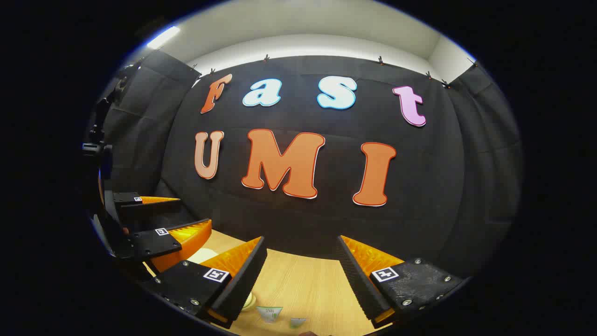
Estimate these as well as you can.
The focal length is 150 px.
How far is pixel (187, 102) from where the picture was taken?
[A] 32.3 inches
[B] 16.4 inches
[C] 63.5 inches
[A]
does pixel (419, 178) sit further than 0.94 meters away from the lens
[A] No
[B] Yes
[A]
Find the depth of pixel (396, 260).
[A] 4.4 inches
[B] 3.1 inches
[B]
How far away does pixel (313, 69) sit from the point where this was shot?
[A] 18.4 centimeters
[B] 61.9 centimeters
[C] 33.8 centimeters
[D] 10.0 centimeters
[B]
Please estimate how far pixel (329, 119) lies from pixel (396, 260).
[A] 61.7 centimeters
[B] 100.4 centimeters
[A]
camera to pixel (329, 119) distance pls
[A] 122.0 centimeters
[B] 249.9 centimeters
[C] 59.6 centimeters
[C]
